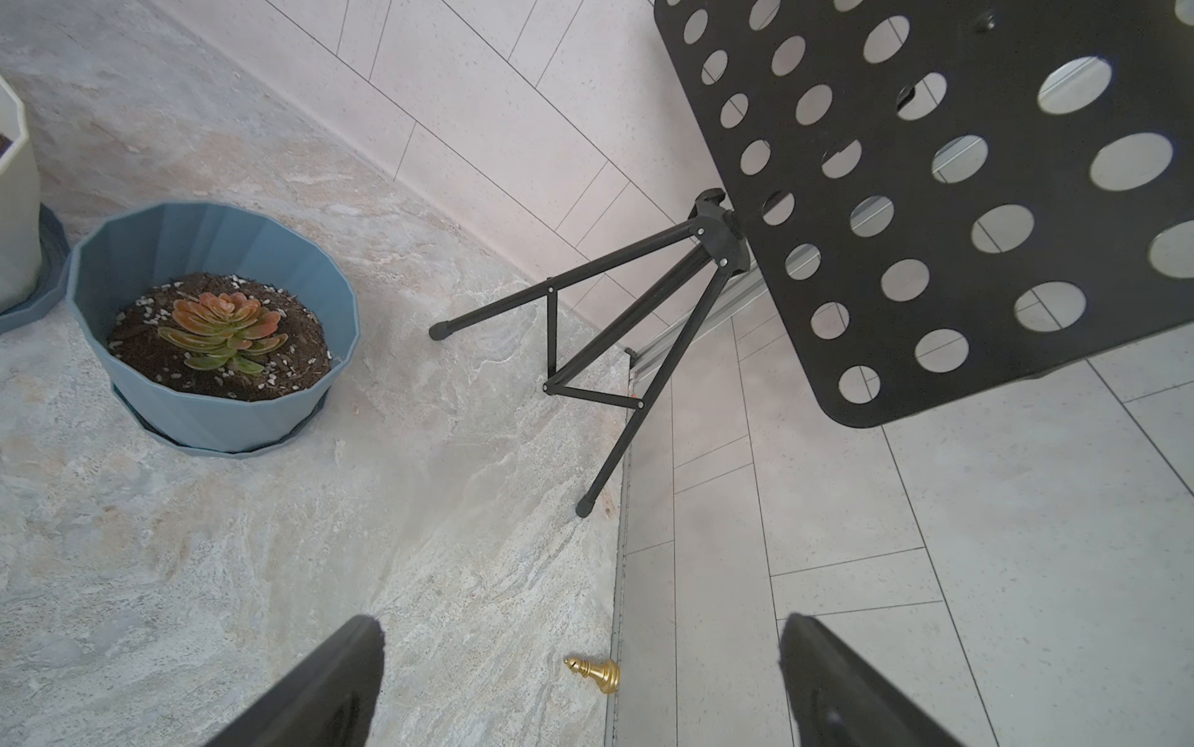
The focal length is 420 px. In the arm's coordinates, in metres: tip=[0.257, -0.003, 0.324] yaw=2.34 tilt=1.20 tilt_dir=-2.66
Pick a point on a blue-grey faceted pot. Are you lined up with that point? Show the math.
Blue-grey faceted pot: pixel (163, 242)
Going straight down, the gripper lands at: (318, 700)
Gap right in the image ~ -0.188 m
Gap up in the image ~ 0.223 m
Image right, in the arm's axes = (cos(yaw), sin(yaw)) = (cos(2.34), sin(2.34)) = (-0.696, 0.718)
Image up, in the arm's axes = (-sin(yaw), cos(yaw)) = (-0.718, -0.696)
Move = gap right * image right + gap up * image up = -0.188 * (-0.696, 0.718) + 0.223 * (-0.718, -0.696) = (-0.029, -0.290) m
New position = tip + move = (0.257, -0.003) + (-0.029, -0.290) = (0.228, -0.293) m
Length of the move = sqrt((-0.029)**2 + (-0.290)**2) = 0.291 m
Lined up (within 0.02 m)? 0.291 >= 0.02, so no
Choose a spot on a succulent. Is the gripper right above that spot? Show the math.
Succulent: pixel (226, 322)
Going straight down, the gripper lands at: (318, 700)
Gap right in the image ~ -0.140 m
Gap up in the image ~ 0.190 m
Image right, in the arm's axes = (cos(yaw), sin(yaw)) = (cos(2.34), sin(2.34)) = (-0.696, 0.718)
Image up, in the arm's axes = (-sin(yaw), cos(yaw)) = (-0.718, -0.696)
Move = gap right * image right + gap up * image up = -0.140 * (-0.696, 0.718) + 0.190 * (-0.718, -0.696) = (-0.039, -0.233) m
New position = tip + move = (0.257, -0.003) + (-0.039, -0.233) = (0.218, -0.236) m
Length of the move = sqrt((-0.039)**2 + (-0.233)**2) = 0.236 m
Lined up (within 0.02 m)? 0.236 >= 0.02, so no
